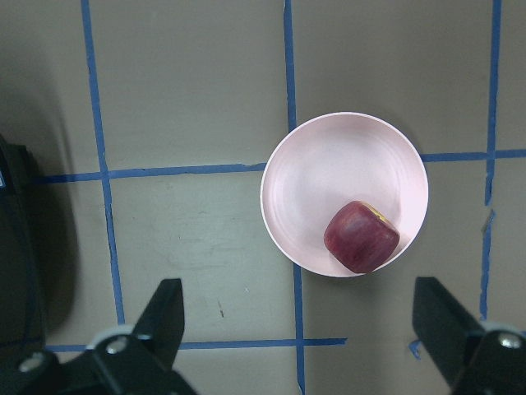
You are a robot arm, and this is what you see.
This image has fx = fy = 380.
[request] Which side of the image, right or left, is nearer to the plate located at x=342, y=158?
[A] right
[B] left
[reply] [A] right
[request] Holding the apple located at x=360, y=238 still, which way must the gripper be shifted, right or left as the camera sees it, to end up at the apple located at x=360, y=238?
[A] left
[B] right
[reply] [B] right
[request] If you swept your gaze across the photo from one side edge to the other, which edge, left or right, should you start from to reach the plate located at x=342, y=158 as late as possible?
[A] right
[B] left
[reply] [B] left
